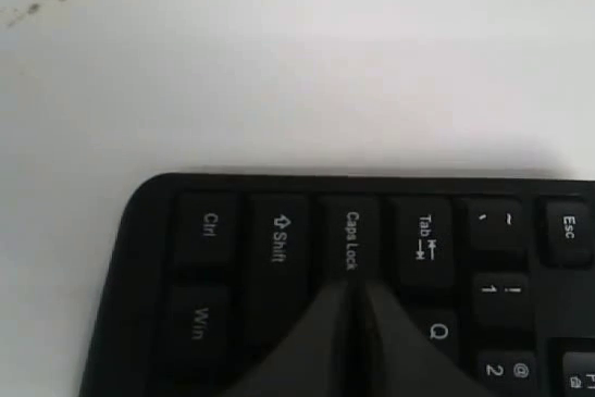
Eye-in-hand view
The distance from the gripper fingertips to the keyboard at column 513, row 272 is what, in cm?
4.8
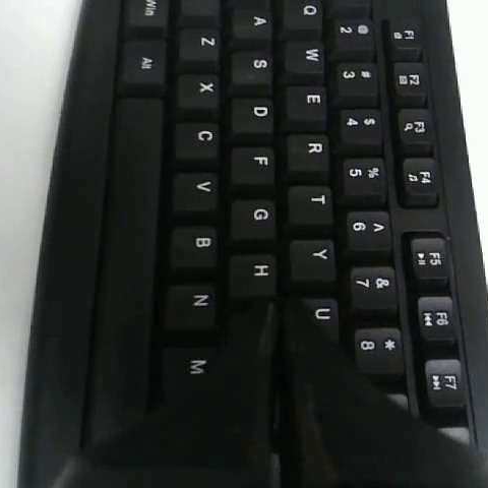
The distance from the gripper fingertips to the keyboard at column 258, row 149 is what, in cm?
7.9
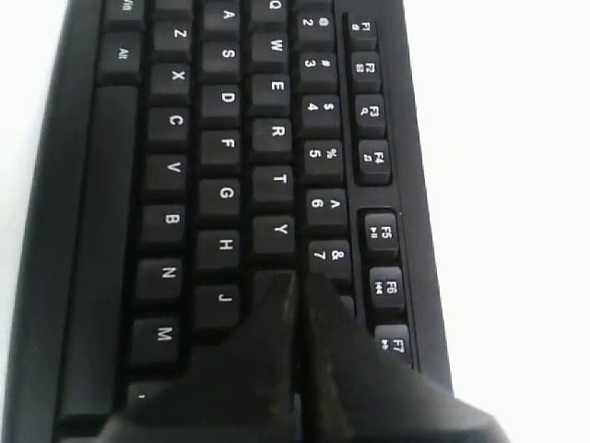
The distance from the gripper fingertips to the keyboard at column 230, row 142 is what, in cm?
7.9
